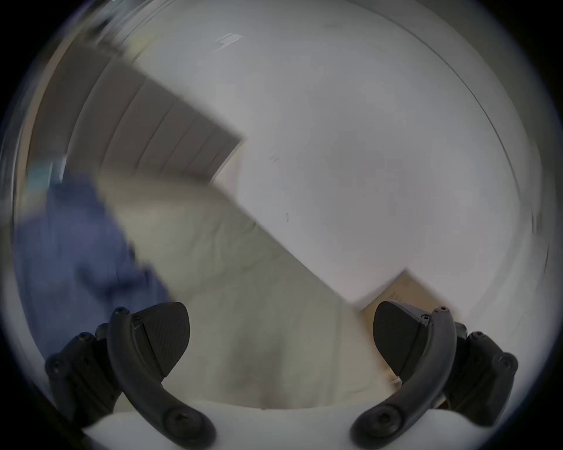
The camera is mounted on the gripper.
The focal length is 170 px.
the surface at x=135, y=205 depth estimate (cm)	42.0
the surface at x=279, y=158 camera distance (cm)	104.6
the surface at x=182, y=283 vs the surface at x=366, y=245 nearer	surface at x=182, y=283
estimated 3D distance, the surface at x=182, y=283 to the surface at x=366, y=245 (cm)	107.5
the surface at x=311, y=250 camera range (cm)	111.2
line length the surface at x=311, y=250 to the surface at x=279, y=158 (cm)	64.9
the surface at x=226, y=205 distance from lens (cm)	103.1
